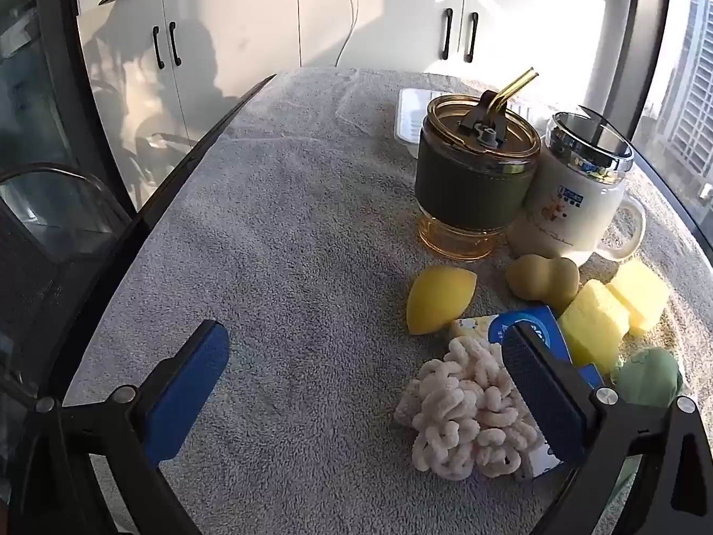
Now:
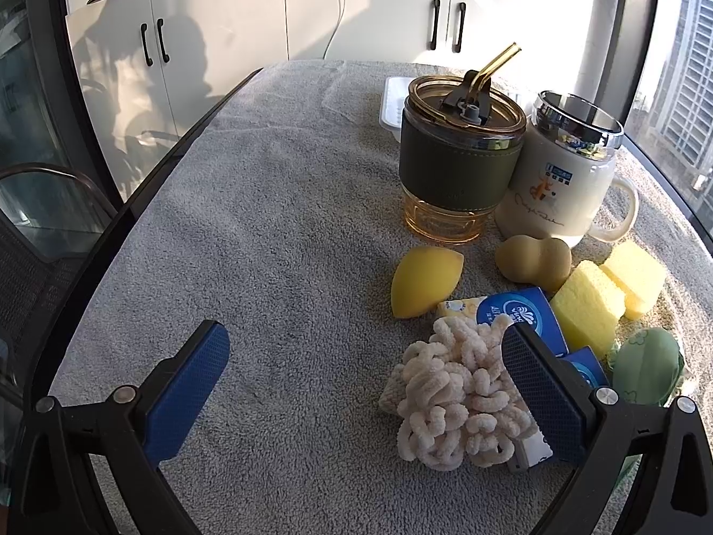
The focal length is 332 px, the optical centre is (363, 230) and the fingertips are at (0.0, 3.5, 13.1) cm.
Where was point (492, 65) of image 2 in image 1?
[510, 88]
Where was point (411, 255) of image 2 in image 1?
[426, 273]
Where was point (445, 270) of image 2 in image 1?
[459, 289]
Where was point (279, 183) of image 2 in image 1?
[295, 195]
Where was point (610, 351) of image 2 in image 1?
[613, 368]
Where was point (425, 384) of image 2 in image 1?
[441, 400]
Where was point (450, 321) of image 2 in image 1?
[465, 341]
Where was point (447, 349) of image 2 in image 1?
[461, 367]
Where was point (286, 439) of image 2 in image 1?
[305, 449]
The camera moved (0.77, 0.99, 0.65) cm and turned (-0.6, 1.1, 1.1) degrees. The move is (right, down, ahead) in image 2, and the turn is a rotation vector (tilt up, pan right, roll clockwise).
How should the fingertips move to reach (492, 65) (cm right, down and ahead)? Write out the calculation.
In image 1: (510, 88)
Lens distortion: too large to triangulate
Estimated depth ≈ 18.7 cm
Right of the camera ≈ 8.5 cm
Down from the camera ≈ -10.9 cm
Offset = (right, down, depth) − fingertips = (8.5, -10.9, 18.7) − (0.0, 3.5, 13.1) = (8.5, -14.4, 5.6) cm
Would closing now pinch that exact spot? no
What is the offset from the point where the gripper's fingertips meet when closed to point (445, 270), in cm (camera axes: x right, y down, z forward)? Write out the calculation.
In image 1: (459, 289)
Lens distortion: too large to triangulate
Estimated depth ≈ 19.7 cm
Right of the camera ≈ 5.0 cm
Down from the camera ≈ 2.5 cm
Offset = (right, down, depth) − fingertips = (5.0, 2.5, 19.7) − (0.0, 3.5, 13.1) = (5.0, -1.0, 6.6) cm
Would closing now pinch that exact spot? no
